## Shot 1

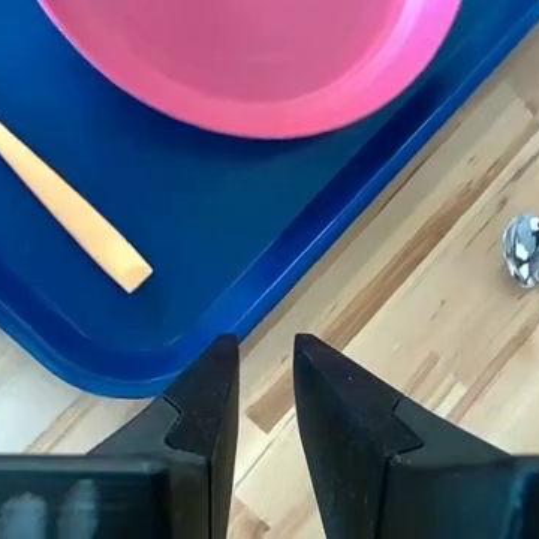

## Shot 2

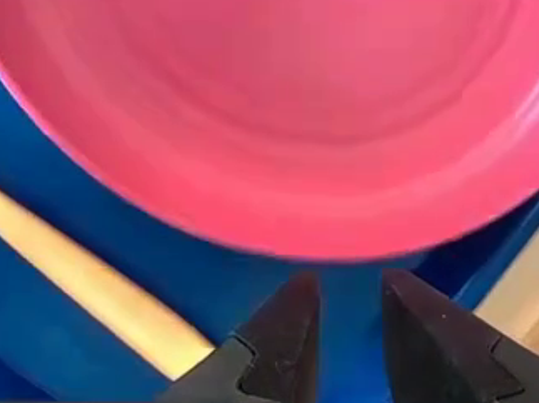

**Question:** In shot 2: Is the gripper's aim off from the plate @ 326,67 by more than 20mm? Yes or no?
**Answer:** yes

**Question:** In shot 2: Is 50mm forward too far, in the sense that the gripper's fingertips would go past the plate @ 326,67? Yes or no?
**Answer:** no

